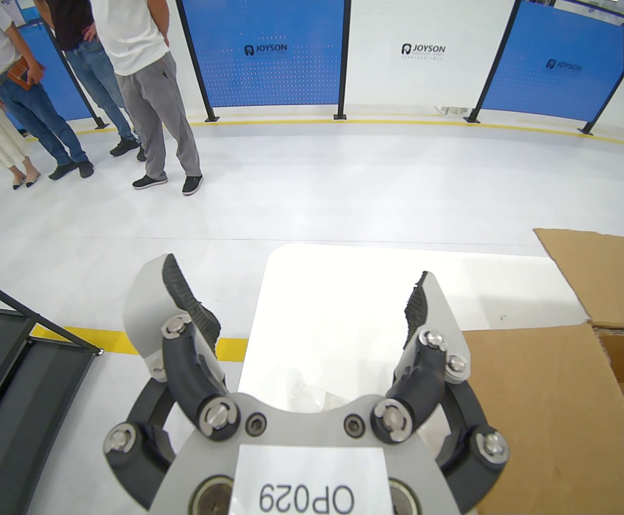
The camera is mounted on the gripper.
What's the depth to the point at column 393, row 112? ~8.0 feet.
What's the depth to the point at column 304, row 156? ~6.5 feet.
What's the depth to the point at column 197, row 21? ~6.3 feet.
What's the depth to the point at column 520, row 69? ~6.7 feet.
